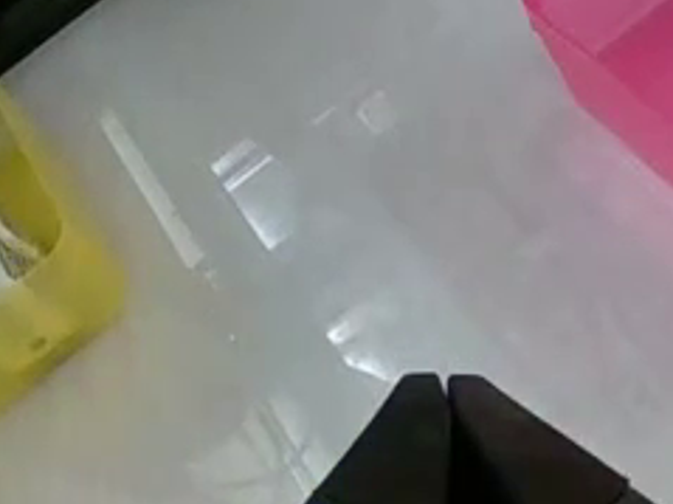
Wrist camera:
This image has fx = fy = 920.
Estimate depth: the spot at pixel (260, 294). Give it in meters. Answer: The camera is 0.453 meters from the spot at pixel (260, 294).
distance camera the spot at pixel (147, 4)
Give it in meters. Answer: I'd say 0.600 meters.
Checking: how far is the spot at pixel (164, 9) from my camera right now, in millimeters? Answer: It's about 592 millimeters away.
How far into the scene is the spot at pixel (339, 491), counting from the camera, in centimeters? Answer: Roughly 7.4 centimeters.
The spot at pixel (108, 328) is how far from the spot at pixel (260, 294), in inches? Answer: Approximately 3.4 inches.
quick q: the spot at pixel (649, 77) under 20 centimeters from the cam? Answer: no
